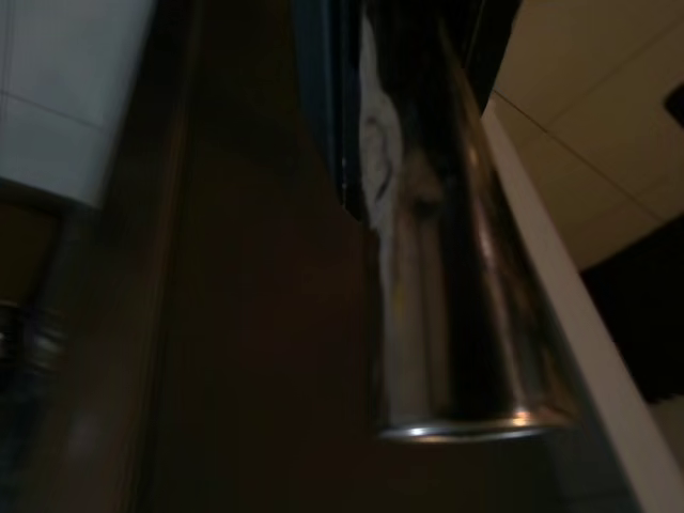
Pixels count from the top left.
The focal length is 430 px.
- I want to know how far the point at (340, 107) is from the camera. Round it. Say it as you would aloud.
- Seven centimetres
- Tell me how far into the scene the point at (477, 19) sits, measured from the camera. Round it. Say it as you would aloud.
- Six centimetres
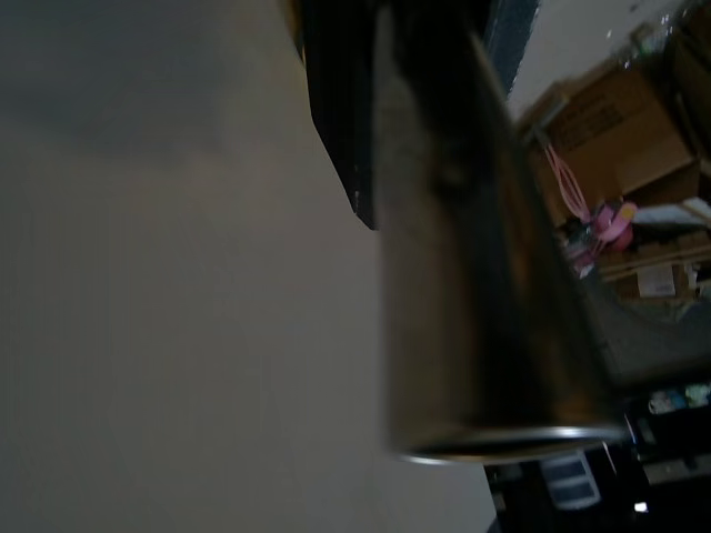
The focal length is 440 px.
- I want to know how far the point at (660, 20) is from the camera. Round it. Say it as you would aloud.
- Ninety-eight centimetres
- Tell me how far into the scene the point at (603, 230) sits, measured from the camera. Round it. Say it as you would aloud.
- One hundred four centimetres
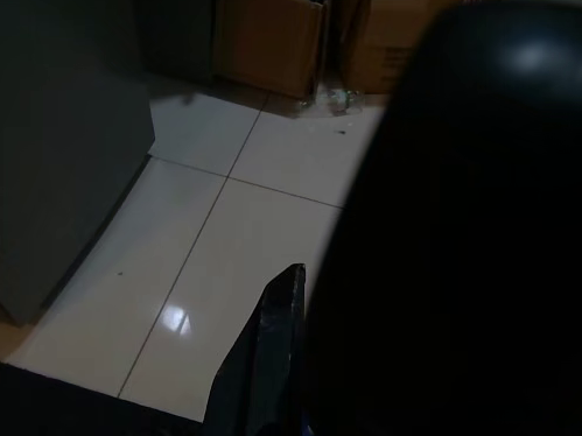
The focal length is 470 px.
- I want to know how far the point at (125, 302) is from the camera. Round it. Say it as you would aloud.
- Eighty-six centimetres
- Tell me how far into the scene the point at (306, 86) sits, measured from the camera. Round it. Say it as you would aloud.
- One hundred sixteen centimetres
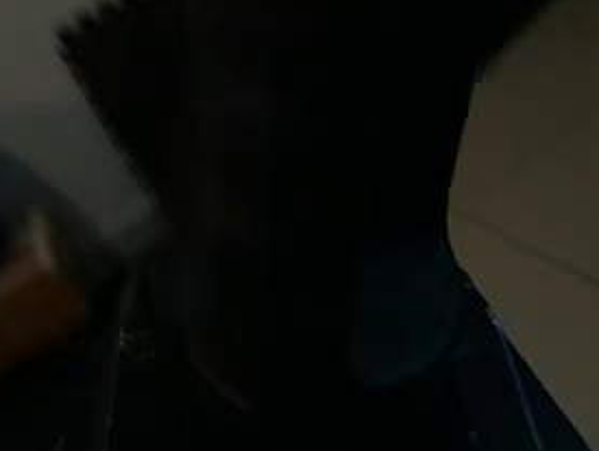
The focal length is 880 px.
- I want to know how far the point at (462, 388) is from the camera. Round it. Say it as you would aloud.
- Seven centimetres
- Tell me how far into the scene the point at (160, 423) sits, measured from the camera. Round it. Say it as you would aloud.
- Seven centimetres
